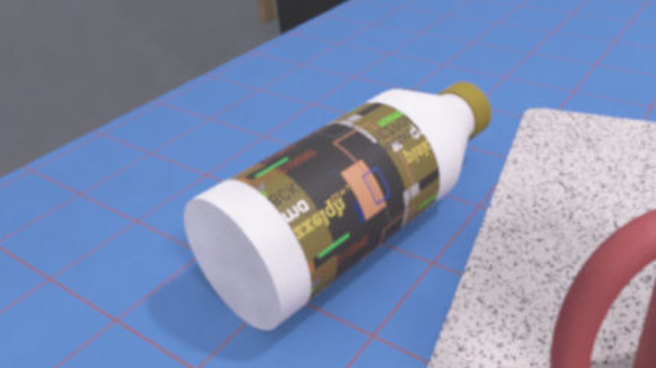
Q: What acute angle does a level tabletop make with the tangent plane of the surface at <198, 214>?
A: 90°
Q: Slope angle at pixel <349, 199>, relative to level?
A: 55°
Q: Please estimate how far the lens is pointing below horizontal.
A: 34°
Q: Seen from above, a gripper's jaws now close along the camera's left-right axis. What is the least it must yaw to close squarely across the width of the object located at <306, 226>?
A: 49°
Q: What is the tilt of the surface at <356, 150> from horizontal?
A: 25°
